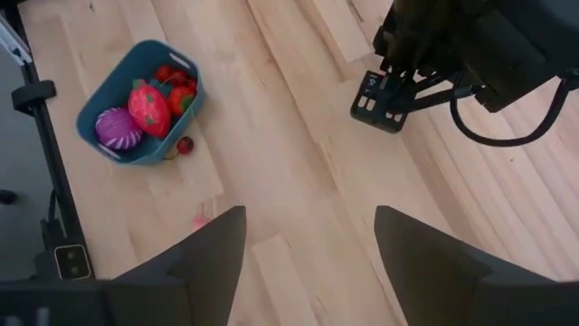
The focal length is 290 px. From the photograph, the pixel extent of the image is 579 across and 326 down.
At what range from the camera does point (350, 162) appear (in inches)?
15.77

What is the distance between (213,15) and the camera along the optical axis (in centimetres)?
44.9

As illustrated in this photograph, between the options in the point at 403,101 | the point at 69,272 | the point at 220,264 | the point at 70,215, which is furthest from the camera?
the point at 70,215

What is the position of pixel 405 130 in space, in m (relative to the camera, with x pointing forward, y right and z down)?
(0.407, 0.165, -0.048)

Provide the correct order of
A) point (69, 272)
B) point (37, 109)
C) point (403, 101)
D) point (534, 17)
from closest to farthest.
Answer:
point (534, 17)
point (403, 101)
point (69, 272)
point (37, 109)

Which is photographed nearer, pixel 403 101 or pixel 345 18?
pixel 403 101

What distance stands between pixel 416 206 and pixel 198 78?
0.326m

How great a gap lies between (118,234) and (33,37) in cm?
33.8

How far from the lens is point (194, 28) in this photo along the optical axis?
1.462 ft

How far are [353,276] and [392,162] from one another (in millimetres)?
159

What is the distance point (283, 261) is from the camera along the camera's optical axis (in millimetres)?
378

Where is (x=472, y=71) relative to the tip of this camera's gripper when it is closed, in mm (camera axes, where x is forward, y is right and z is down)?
(102, 124, -86)

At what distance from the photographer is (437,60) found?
260mm

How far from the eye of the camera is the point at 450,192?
390 millimetres

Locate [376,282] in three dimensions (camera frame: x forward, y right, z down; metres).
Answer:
(0.370, 0.113, 0.149)

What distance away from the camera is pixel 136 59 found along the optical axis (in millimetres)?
386

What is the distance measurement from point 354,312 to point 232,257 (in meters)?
0.334

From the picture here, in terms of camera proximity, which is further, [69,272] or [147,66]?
[147,66]

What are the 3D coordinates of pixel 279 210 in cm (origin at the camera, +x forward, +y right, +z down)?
(39.0, -1.1, 6.0)

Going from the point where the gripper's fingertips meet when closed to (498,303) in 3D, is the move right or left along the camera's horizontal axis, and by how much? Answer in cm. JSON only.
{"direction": "right", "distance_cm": 2.8}

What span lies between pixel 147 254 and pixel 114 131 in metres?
0.163

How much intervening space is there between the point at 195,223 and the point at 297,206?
0.136 meters

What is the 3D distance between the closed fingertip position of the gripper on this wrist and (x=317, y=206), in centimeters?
28.5

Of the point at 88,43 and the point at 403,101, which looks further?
the point at 88,43

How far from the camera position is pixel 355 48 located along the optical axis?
17.06 inches

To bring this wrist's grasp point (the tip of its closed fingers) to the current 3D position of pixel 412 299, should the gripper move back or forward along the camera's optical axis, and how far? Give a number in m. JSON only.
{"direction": "back", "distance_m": 0.028}

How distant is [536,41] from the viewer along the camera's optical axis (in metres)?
0.171
